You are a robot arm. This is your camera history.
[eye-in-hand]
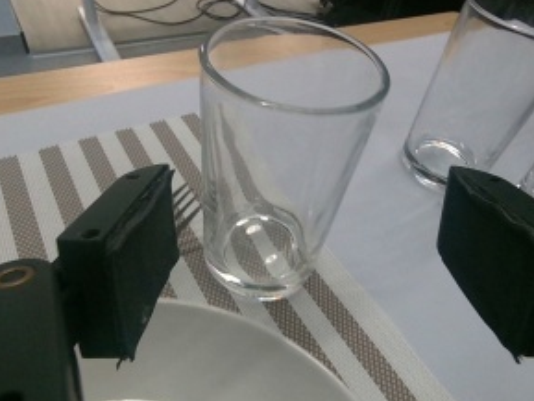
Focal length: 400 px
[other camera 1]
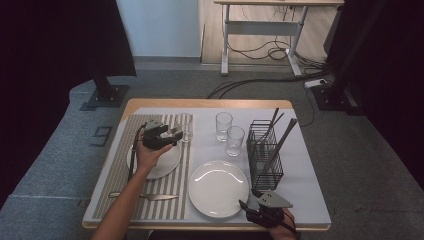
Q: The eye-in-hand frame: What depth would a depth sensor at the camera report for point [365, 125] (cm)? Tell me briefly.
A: Maybe 12.5 centimeters.
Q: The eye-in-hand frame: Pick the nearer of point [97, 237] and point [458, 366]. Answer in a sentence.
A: That's point [97, 237].
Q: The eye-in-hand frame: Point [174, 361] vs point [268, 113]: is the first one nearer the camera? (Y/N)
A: N
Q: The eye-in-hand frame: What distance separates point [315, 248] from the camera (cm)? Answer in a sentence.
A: That's 17.2 centimeters.
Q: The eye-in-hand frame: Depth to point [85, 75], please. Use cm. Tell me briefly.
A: Looks like 33.9 centimeters.
